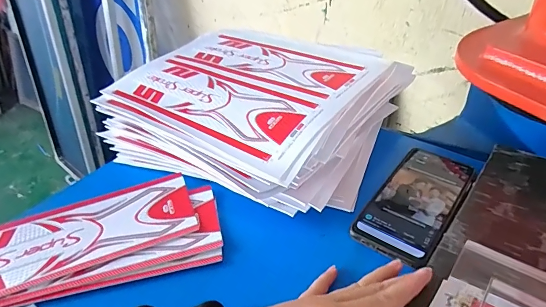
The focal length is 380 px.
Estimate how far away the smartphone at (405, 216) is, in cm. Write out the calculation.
Opposite edges: (443, 156), (385, 255)
Actual size parallel to the image plane ≈ 12.1 cm
Size in the image = sqrt((443 - 385)^2 + (255 - 156)^2) = 115 px
Depth = focal length * actual size / size in the image = 380 * 12.1 / 115 = 40.0 cm
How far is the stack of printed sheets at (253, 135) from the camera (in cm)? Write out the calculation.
Opposite edges: (102, 88), (351, 165)
Actual size parallel to the image plane ≈ 36.2 cm
Size in the image = sqrt((351 - 102)^2 + (165 - 88)^2) = 261 px
Depth = focal length * actual size / size in the image = 380 * 36.2 / 261 = 52.7 cm
